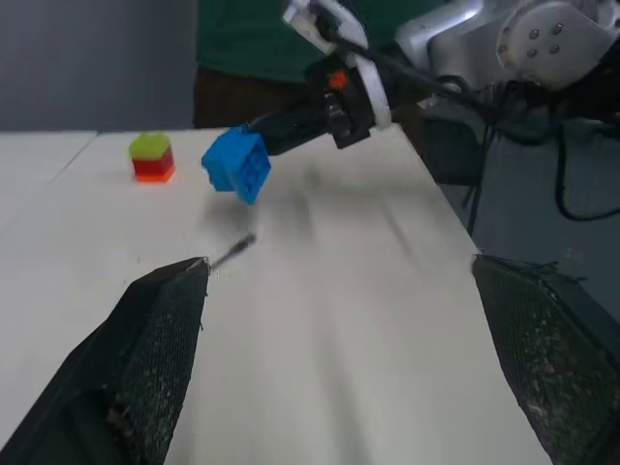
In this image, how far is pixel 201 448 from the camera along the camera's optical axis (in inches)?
7.35

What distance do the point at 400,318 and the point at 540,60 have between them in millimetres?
190

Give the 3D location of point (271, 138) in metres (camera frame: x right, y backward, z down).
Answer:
(-0.030, -0.304, -0.077)

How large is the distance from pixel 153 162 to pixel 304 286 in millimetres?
213

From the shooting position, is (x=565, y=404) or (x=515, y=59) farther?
(x=515, y=59)

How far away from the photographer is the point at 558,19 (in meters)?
0.228

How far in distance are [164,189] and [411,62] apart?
0.258m

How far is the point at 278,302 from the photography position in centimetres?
26.1

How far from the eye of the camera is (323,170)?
404 millimetres

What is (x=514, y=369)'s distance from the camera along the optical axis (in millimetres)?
82

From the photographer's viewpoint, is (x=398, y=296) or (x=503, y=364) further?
(x=398, y=296)

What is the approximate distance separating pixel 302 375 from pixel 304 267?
0.294 ft

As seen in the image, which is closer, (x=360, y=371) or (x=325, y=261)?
(x=360, y=371)

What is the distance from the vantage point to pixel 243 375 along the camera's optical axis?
0.218 metres

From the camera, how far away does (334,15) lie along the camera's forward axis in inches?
9.49

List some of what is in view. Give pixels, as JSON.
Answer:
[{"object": "person", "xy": [252, 39]}]

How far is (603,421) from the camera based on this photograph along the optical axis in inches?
2.37

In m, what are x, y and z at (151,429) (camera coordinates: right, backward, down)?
(-0.028, -0.066, 0.034)
